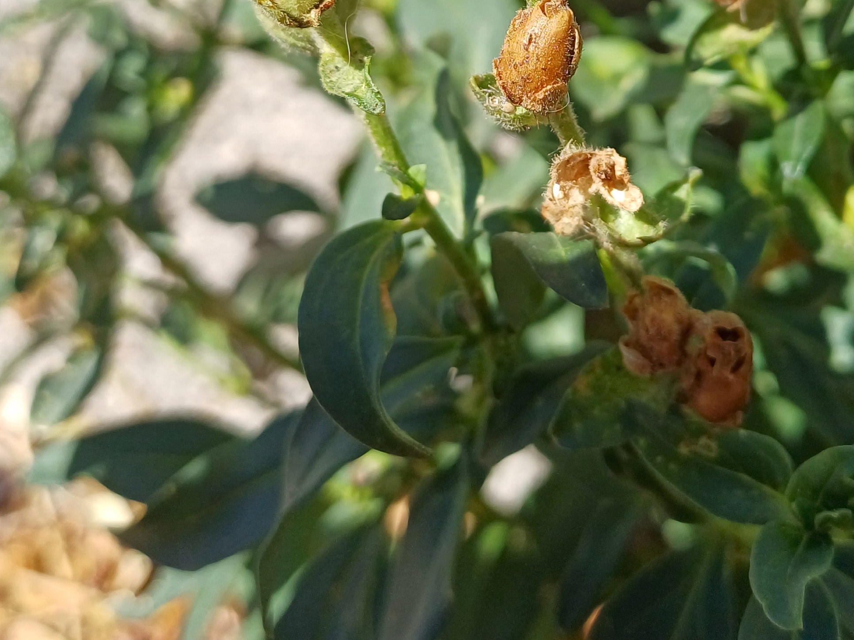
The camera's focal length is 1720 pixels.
Question: What's the camera depth reading for the green leaf at (x=421, y=573)? Answer in a sentence.
Answer: I'd say 19.6 cm.

